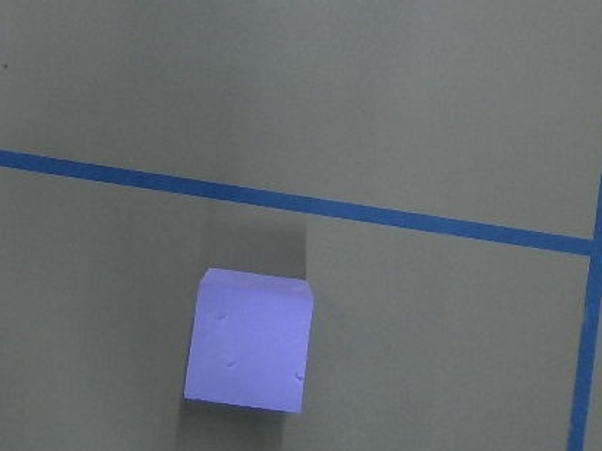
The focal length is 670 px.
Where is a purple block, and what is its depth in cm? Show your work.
Position in the image: (248, 356)
Edges: (242, 405), (259, 275)
Apparent span = √((259 − 242)² + (405 − 275)²) = 131 px
Actual span ≈ 7.0 cm
Depth = focal length × actual span ÷ apparent span = 670 × 7.0 ÷ 131 = 35.8 cm
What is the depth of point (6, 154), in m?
0.411
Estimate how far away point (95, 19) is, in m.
0.415
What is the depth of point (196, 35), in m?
0.415
